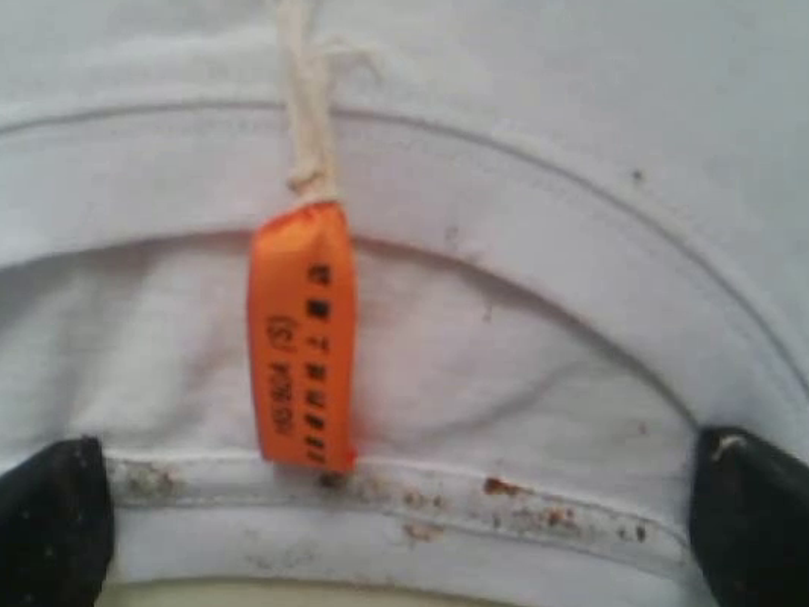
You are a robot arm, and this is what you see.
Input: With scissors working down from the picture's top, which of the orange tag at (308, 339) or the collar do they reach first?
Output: the collar
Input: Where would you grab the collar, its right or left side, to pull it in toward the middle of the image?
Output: left
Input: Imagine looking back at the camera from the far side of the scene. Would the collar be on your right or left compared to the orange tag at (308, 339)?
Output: left
